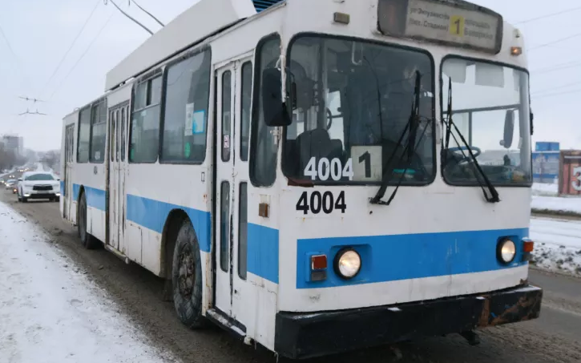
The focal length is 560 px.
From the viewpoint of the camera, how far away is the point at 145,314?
21.5ft

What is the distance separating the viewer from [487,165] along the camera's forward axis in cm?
469

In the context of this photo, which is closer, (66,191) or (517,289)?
(517,289)

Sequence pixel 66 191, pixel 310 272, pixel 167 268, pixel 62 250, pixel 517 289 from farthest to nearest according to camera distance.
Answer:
pixel 66 191 → pixel 62 250 → pixel 167 268 → pixel 517 289 → pixel 310 272

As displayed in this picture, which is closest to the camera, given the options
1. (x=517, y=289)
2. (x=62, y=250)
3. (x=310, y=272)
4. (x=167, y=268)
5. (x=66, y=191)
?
(x=310, y=272)

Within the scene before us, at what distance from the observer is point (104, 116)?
32.4ft

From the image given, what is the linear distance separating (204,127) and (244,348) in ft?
7.11

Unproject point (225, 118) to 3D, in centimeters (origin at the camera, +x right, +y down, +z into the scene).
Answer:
(-59, -58, 513)

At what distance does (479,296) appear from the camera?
455 cm

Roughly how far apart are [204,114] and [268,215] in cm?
183

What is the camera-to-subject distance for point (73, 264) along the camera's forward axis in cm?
978

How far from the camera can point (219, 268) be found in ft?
16.6

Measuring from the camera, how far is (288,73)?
388 cm

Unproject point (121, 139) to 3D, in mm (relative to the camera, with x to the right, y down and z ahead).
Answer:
(-2615, -645, 8749)

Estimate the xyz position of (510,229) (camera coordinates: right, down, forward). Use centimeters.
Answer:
(194, 42, 483)

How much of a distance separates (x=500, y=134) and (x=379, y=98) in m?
1.32

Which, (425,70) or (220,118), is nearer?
(425,70)

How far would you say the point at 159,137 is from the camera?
6.93m

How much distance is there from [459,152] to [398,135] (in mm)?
639

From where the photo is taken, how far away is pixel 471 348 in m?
5.24

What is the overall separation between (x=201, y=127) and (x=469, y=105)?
2.59 metres

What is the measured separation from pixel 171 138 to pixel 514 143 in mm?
3786

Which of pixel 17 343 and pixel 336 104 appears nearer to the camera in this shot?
pixel 336 104
